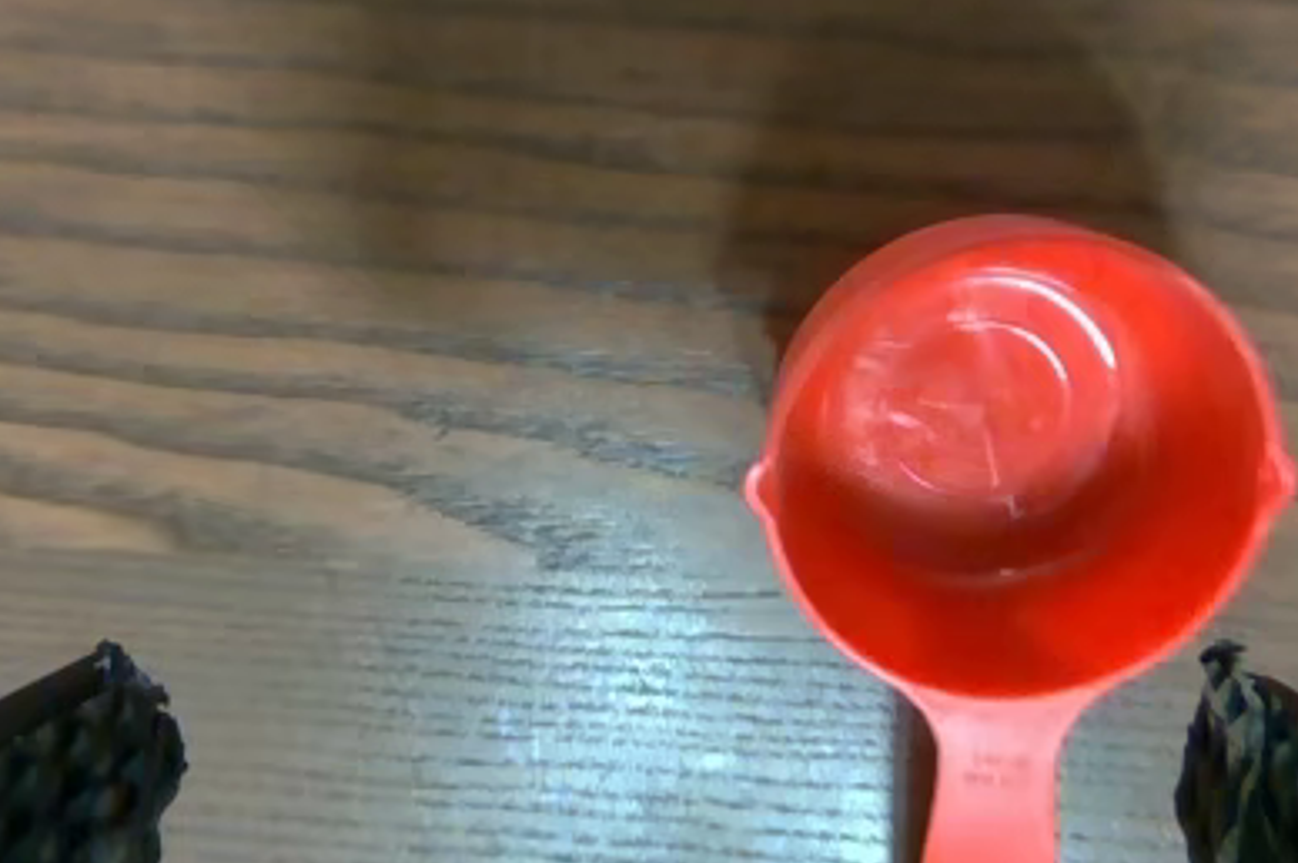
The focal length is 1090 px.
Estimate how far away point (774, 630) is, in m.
0.172
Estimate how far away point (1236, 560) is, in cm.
13.7
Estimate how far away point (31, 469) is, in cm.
17.4
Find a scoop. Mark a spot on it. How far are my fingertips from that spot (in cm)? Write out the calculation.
Where the fingertips would meet: pixel (675, 733), depth ≈ 9.5 cm
Scoop: pixel (1025, 476), depth ≈ 16.3 cm
Ahead = object depth - fingertip depth = 16.3 - 9.5 = 6.8 cm
Right of the fingertips ≈ 5.2 cm
Down from the fingertips ≈ -1.5 cm
Total distance = √(ahead² + right² + down²) = √(6.8² + 5.2² + (-1.5)²) = 8.7 cm
